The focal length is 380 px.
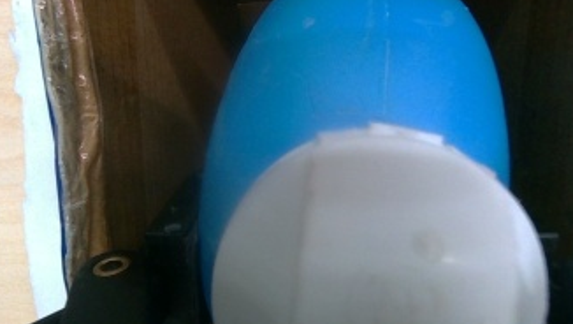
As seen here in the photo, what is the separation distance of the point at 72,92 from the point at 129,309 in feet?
0.124

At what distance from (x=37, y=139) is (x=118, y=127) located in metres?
0.206

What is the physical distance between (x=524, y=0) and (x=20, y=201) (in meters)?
0.303

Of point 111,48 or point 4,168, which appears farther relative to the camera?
point 4,168

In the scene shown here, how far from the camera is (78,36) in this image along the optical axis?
0.064 meters

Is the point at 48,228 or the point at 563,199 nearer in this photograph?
the point at 563,199

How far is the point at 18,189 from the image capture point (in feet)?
0.859

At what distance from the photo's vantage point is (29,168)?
249 mm

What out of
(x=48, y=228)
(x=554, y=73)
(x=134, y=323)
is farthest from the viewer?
(x=48, y=228)

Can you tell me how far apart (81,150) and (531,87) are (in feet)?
0.304

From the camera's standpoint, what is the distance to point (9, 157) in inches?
10.19

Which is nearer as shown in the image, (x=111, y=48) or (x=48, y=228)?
(x=111, y=48)

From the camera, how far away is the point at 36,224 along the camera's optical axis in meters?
0.254

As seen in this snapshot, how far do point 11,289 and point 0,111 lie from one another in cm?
12.7

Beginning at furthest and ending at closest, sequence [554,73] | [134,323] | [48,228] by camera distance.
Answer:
[48,228], [554,73], [134,323]

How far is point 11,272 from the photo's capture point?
10.72 inches

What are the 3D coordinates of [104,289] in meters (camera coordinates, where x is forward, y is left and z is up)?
(0.067, 0.032, -0.023)

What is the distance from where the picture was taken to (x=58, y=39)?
63mm

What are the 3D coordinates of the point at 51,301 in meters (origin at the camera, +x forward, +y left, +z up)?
(0.265, 0.163, -0.097)

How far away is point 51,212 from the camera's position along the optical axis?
249 mm

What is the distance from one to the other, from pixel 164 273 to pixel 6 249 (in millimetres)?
261

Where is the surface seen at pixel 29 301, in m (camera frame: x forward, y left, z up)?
(0.275, 0.186, -0.101)

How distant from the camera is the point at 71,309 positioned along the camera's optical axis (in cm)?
6.3
